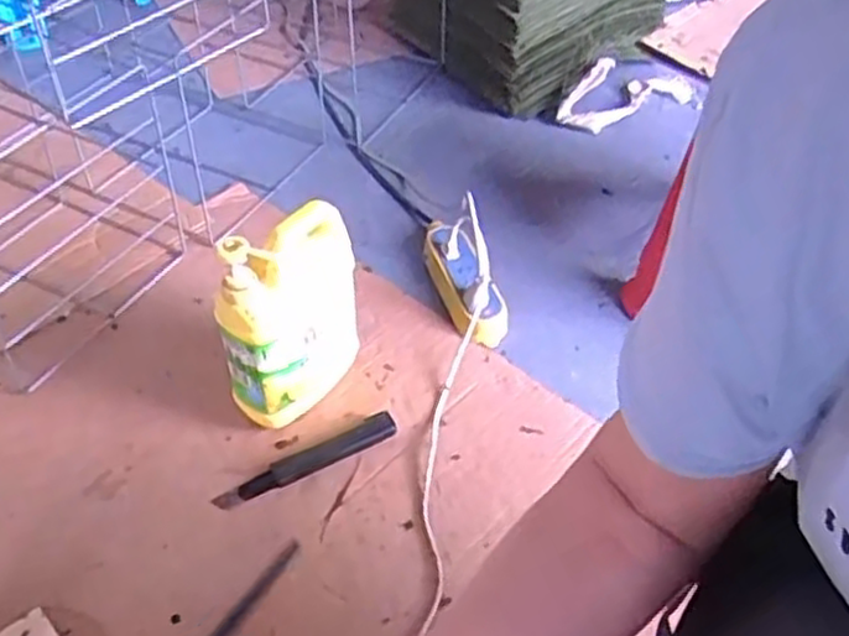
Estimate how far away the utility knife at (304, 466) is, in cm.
87.9
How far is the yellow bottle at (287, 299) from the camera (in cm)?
86.6
